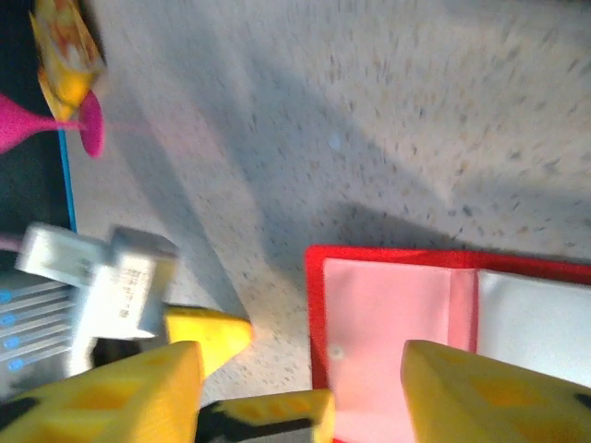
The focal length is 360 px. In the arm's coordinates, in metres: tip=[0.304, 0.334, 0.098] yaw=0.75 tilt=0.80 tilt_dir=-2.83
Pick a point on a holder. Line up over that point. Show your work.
Holder: at (388, 314)
Where the gripper would land: (434, 285)
Gap right in the picture ≈ -0.018 m
Gap up in the picture ≈ -0.016 m
Picture right, in the arm's axes = (cos(yaw), sin(yaw)) = (cos(0.75), sin(0.75)) = (0.732, 0.682)
Picture up, in the arm's axes = (-sin(yaw), cos(yaw)) = (-0.682, 0.732)
Move = gap right * picture right + gap up * picture up = -0.018 * (0.732, 0.682) + (-0.016) * (-0.682, 0.732) = (-0.002, -0.024) m
New position = tip + move = (0.304, 0.334) + (-0.002, -0.024) = (0.302, 0.310) m
Distance to move = sqrt((-0.002)^2 + (-0.024)^2) = 0.024 m
Lined up to begin with (within 0.02 m)? 0.024 >= 0.02, so no
